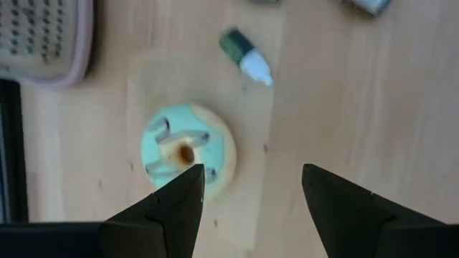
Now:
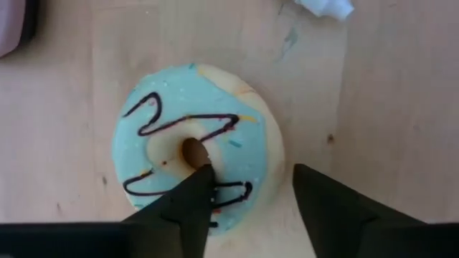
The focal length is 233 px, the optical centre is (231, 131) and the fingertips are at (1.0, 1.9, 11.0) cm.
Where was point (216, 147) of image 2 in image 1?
[198, 151]
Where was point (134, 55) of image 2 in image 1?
[155, 90]
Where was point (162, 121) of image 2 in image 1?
[170, 136]
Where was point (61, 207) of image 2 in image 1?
[101, 182]
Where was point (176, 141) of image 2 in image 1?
[177, 147]
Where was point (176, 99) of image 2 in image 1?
[177, 123]
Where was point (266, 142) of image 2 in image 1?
[224, 149]
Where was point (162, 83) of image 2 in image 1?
[170, 113]
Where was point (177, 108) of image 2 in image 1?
[178, 128]
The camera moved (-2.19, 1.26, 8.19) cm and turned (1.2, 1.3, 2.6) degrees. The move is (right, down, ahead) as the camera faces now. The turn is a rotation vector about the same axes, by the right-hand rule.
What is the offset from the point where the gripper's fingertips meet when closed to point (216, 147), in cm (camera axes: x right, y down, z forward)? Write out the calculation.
Match in image 1: (198, 151)
Lens distortion: small
Without the rotation = (198, 151) rotated by (-1.2, -1.3, -2.6) degrees = (194, 158)
Shift in x = 194 − 216 = -22 px
Pixels from centre = 194 − 231 = -37 px
Depth = (focal length × move right − pixels from centre × move ahead) ÷ shift = (233 × (-2.19) − (-37) × 8.19) ÷ (-22) = (-510.27 − (-303.03)) ÷ (-22) = -207.24 ÷ (-22) = 9.4 cm
Right of the camera = (x − centre x) × depth ÷ focal length = (216 − 231) × 9.4 ÷ 233 = -0.6 cm
Down from the camera = (y − centre y) × depth ÷ focal length = (147 − 131) × 9.4 ÷ 233 = 0.6 cm
Offset = (right, down, depth) − fingertips = (-0.6, 0.6, 9.4) − (1.0, 1.9, 11.0) = (-1.6, -1.3, -1.6) cm
Between the fingers? maybe
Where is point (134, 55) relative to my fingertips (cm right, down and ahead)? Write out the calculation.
Match in image 1: (155, 90)
Lens distortion: small
Without the rotation = (155, 90) rotated by (-1.2, -1.3, -2.6) degrees = (148, 98)
Shift in y = 98 − 55 = 43 px
Pixels from centre = 98 − 131 = -33 px
Depth = (focal length × move down − pixels from centre × move ahead) ÷ shift = (233 × 1.26 − (-33) × 8.19) ÷ 43 = (293.58 − (-270.27)) ÷ 43 = 563.85 ÷ 43 = 13.1 cm
Right of the camera = (x − centre x) × depth ÷ focal length = (134 − 231) × 13.1 ÷ 233 = -5.5 cm
Down from the camera = (y − centre y) × depth ÷ focal length = (55 − 131) × 13.1 ÷ 233 = -4.3 cm
Offset = (right, down, depth) − fingertips = (-5.5, -4.3, 13.1) − (1.0, 1.9, 11.0) = (-6.5, -6.2, 2.1) cm
Between the fingers? no
